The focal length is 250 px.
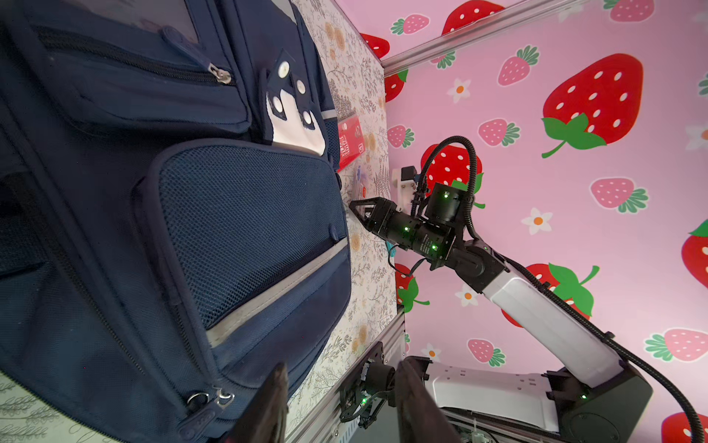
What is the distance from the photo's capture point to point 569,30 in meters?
0.572

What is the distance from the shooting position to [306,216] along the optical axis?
25.1cm

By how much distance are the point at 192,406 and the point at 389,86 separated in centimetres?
87.6

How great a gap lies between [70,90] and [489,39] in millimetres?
846

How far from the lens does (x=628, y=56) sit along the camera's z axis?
0.527 metres

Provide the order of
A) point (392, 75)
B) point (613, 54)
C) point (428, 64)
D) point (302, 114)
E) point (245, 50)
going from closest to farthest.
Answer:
point (245, 50) → point (302, 114) → point (613, 54) → point (428, 64) → point (392, 75)

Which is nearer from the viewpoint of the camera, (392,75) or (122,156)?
(122,156)

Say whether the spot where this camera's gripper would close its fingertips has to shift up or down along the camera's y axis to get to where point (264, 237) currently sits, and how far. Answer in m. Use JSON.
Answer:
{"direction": "up", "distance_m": 0.047}

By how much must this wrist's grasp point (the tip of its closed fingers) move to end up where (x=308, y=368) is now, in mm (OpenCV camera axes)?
(-29, 58, 117)

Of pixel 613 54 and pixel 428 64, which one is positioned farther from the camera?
pixel 428 64

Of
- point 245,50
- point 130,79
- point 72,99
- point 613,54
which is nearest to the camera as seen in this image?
point 72,99

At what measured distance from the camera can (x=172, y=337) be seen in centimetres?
13.2

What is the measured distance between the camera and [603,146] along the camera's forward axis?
55.4 centimetres

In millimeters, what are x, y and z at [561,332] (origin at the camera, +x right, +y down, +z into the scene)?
(287, 123, 325)

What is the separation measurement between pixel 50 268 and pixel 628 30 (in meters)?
0.940

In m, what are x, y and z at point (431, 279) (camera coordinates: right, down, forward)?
(0.275, 0.141, 0.777)

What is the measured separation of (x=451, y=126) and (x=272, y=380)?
78.4 centimetres

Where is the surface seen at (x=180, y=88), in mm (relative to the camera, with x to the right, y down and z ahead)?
(-110, -90, 166)

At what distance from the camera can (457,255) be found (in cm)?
37.0

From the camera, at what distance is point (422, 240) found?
39.3 centimetres

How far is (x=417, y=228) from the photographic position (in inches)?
15.91

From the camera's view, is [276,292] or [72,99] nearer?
[72,99]

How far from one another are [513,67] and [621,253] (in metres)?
0.481

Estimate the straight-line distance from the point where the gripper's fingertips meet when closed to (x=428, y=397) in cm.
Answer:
3.4

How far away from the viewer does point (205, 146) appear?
148 millimetres

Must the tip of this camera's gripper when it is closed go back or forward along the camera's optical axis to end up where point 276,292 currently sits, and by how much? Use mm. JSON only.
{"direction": "forward", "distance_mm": 87}

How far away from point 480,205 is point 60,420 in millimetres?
799
